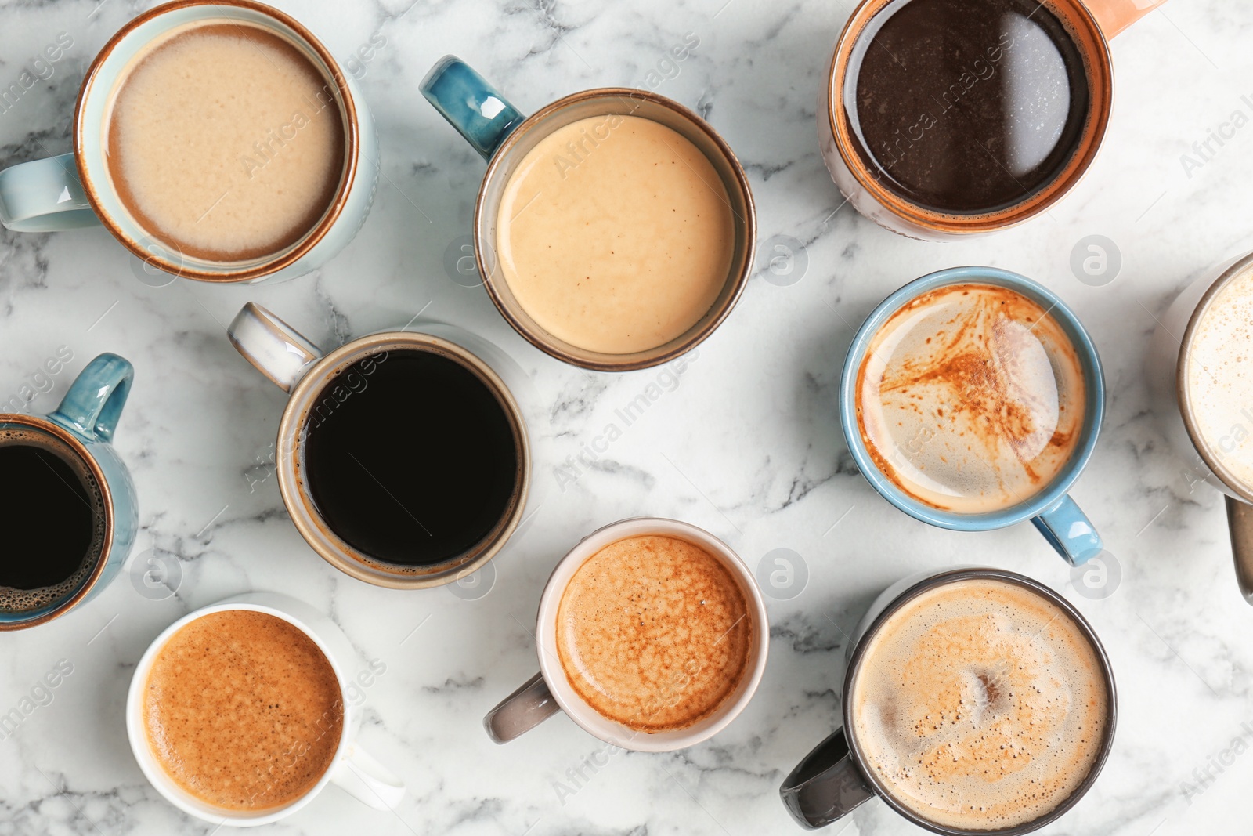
Q1. What depth does the camera see the light blue mug located at (1043, 501) at?
A1. 13.6 inches.

Q2. What depth does the camera see the coffee cup located at (620, 238) at?
A2. 13.1 inches.

Q3. What depth does the camera see the spot at (1054, 428) at?
A3. 14.2 inches.

Q4. What depth does the camera see the white ceramic mug located at (573, 704) at?
A4. 13.5 inches.

